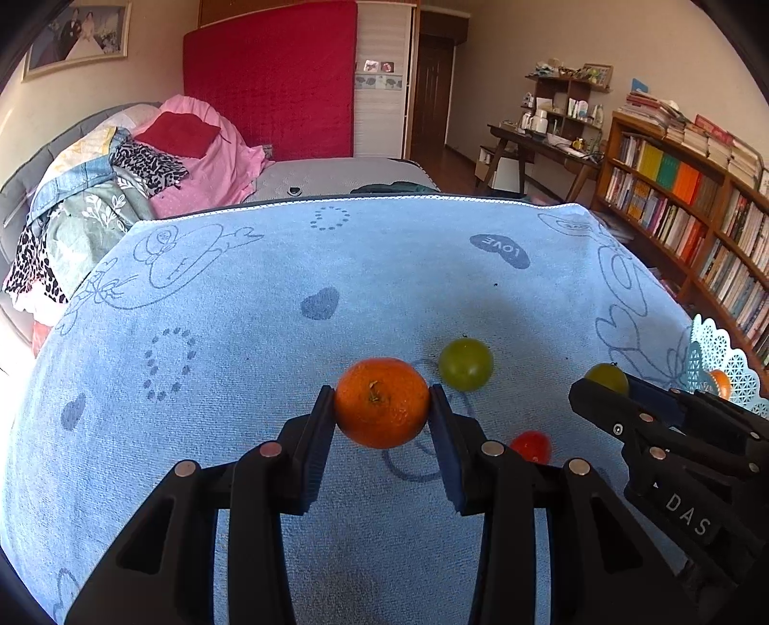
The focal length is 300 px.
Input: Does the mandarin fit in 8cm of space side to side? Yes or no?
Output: yes
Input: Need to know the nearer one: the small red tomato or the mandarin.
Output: the mandarin
